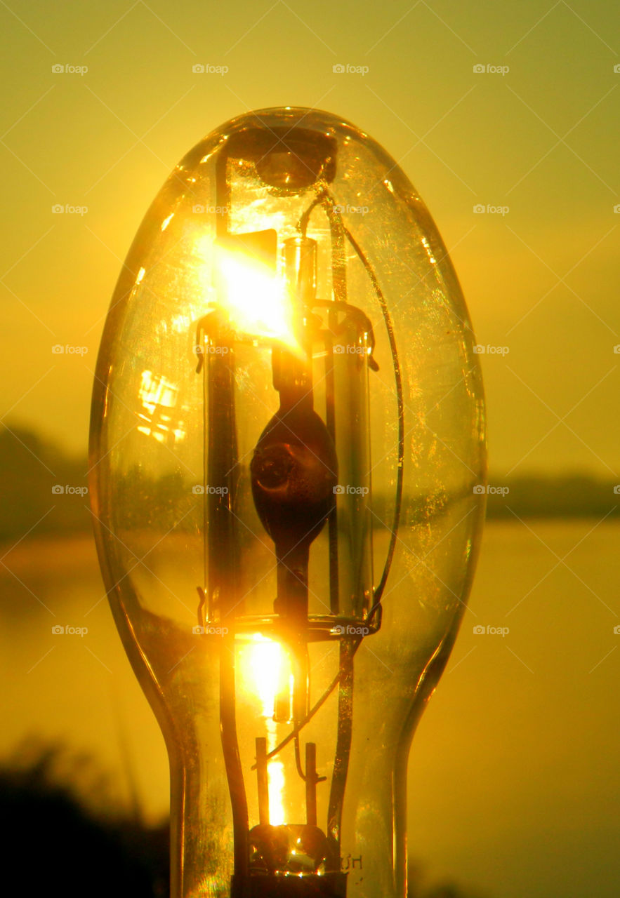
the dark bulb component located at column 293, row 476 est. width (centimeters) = 1.2
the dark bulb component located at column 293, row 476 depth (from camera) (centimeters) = 17.3
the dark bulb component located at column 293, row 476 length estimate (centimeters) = 2.0
